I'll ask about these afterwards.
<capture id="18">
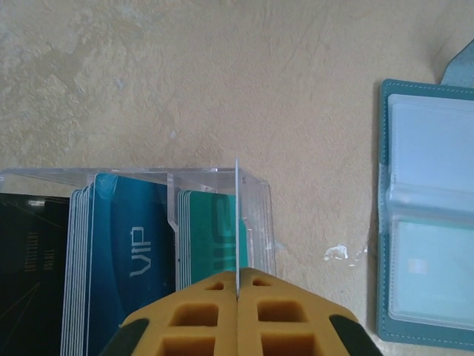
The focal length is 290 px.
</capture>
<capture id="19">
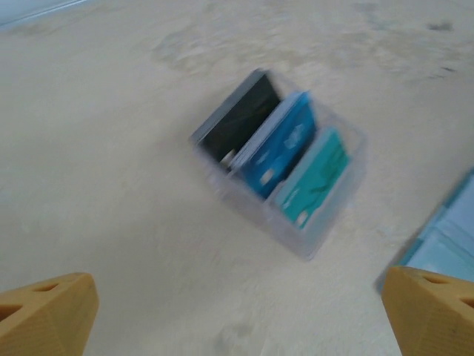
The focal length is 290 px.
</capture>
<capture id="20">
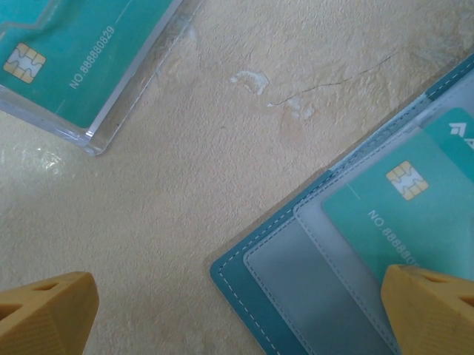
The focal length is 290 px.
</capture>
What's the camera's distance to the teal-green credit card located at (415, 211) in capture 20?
Approximately 93 mm.
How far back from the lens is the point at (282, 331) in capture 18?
Approximately 58 mm.
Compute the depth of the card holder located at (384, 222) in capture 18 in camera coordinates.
Approximately 172 mm.
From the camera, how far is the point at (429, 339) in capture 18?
Approximately 160 mm.
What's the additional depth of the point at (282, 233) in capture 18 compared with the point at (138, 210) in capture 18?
Approximately 47 mm.
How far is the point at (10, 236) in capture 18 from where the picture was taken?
Approximately 105 mm.
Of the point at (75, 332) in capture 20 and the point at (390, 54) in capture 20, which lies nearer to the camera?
The point at (75, 332) in capture 20.
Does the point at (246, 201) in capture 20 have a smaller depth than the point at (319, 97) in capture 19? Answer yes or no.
Yes.
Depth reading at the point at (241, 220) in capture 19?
Approximately 257 mm.
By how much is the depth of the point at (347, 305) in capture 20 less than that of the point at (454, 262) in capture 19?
133 mm.
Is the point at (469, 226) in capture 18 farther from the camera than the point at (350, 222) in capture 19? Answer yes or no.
No.
